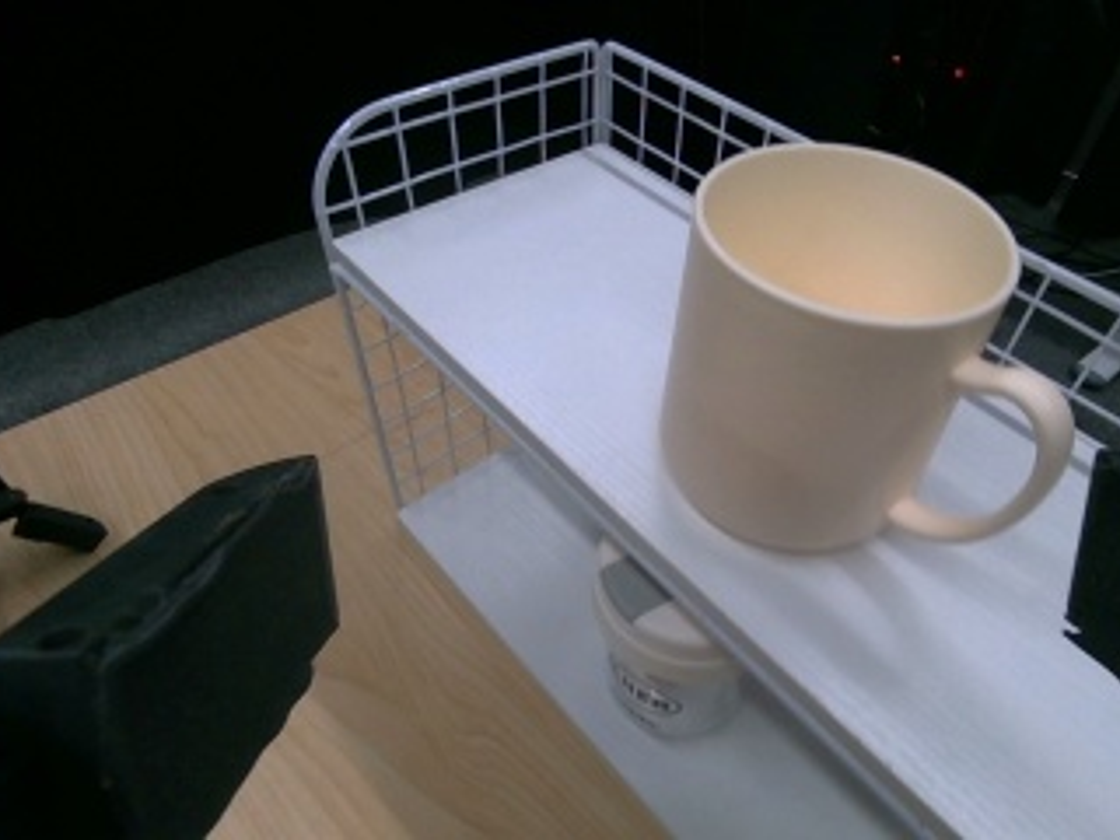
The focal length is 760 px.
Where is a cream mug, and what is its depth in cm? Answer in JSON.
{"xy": [831, 351], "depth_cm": 16.7}
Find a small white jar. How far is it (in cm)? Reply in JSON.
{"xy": [656, 656], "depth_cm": 29.2}
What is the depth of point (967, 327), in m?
0.167
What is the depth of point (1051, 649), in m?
0.211
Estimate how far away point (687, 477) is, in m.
0.229
